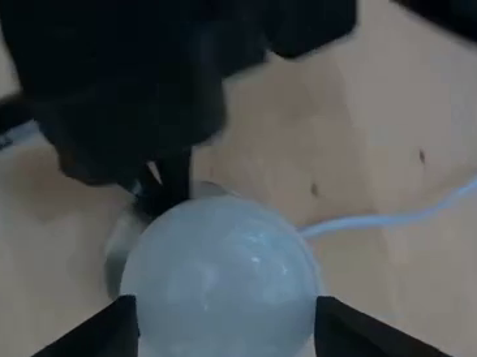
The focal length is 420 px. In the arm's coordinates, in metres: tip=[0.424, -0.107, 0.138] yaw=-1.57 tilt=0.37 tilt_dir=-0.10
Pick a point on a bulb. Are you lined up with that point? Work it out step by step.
Bulb: pixel (218, 293)
Where the gripper would land: (222, 308)
Offset right in the picture: about -0.002 m
Offset up in the picture: about 0.004 m
Picture right, in the arm's axes = (cos(yaw), sin(yaw)) = (cos(-1.57), sin(-1.57)) = (0.001, -1.000)
Picture up, in the arm's axes = (-sin(yaw), cos(yaw)) = (1.000, 0.001)
Move = offset right * picture right + offset up * picture up = -0.002 * (0.001, -1.000) + 0.004 * (1.000, 0.001) = (0.004, 0.002) m
New position = tip + move = (0.424, -0.107) + (0.004, 0.002) = (0.428, -0.105) m
Distance to move = sqrt(0.004^2 + 0.002^2) = 0.004 m
Lined up (within 0.02 m)? 0.004 < 0.02, so yes
